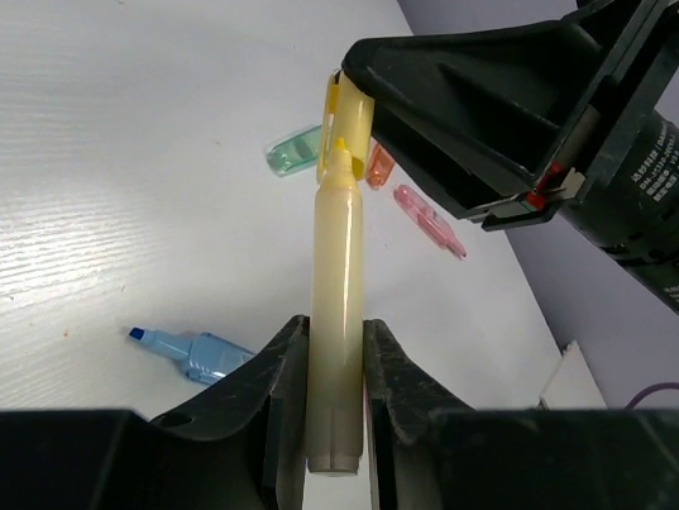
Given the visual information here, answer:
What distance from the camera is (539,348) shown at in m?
0.62

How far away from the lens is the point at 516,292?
0.63 m

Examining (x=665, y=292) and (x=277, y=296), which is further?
(x=277, y=296)

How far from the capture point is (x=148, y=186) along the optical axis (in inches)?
11.52

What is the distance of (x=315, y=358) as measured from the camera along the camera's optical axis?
0.11m

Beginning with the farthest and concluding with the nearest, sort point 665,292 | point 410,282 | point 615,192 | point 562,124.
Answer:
point 410,282 → point 665,292 → point 615,192 → point 562,124

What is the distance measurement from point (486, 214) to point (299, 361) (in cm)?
13.7

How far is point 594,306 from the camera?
690 mm

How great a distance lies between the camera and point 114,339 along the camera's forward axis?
0.24m

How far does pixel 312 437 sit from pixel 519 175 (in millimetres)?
118

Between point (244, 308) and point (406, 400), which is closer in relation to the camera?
point (406, 400)

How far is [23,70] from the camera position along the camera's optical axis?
26.5cm

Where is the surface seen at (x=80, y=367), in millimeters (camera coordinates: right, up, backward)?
(-120, -52, -229)

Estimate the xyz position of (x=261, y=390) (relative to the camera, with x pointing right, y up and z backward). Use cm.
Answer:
(-1.4, -2.4, -8.9)

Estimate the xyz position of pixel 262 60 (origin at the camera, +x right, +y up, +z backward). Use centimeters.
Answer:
(-6.4, 16.2, -41.9)

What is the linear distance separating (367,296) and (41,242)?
0.24 meters

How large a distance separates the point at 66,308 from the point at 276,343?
16.4 cm

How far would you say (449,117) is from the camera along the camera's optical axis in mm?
175

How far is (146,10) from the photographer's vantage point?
343mm

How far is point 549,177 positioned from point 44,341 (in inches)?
8.77

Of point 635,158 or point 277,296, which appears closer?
point 635,158

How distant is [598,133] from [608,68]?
0.02m

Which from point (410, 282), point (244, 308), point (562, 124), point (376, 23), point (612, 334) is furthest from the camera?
point (612, 334)
